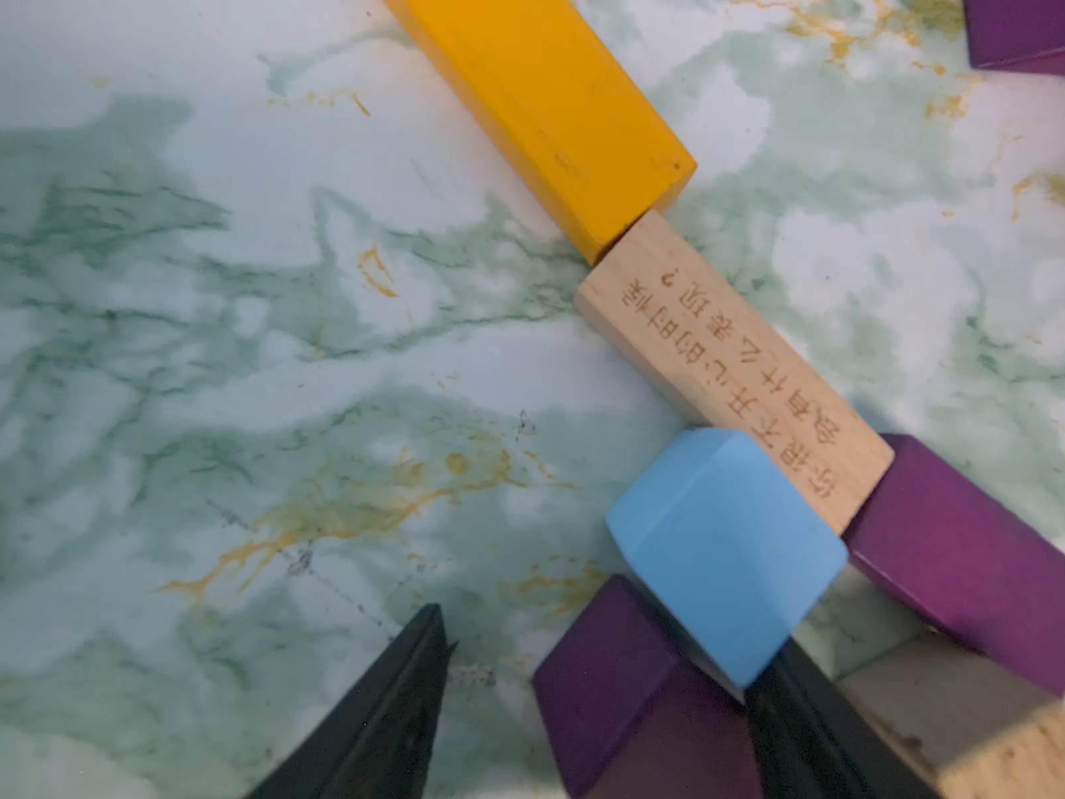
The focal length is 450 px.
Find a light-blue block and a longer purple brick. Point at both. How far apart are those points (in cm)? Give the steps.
Light-blue block: pixel (721, 547), depth ≈ 8.2 cm
Longer purple brick: pixel (974, 560), depth ≈ 10.1 cm
Gap across the image ≈ 6.4 cm
Depth gap = 10.1 − 8.2 = 1.9 cm
Straight-line distance = √(gap across the image² + depth gap²) = √(6.4² + 1.9²) = 6.7 cm
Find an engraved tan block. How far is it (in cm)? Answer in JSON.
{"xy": [734, 374], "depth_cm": 9.7}
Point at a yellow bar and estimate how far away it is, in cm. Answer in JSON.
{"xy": [548, 104], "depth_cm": 9.6}
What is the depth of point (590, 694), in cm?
8.8
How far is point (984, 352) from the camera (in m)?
0.122
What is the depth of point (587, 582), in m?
0.104
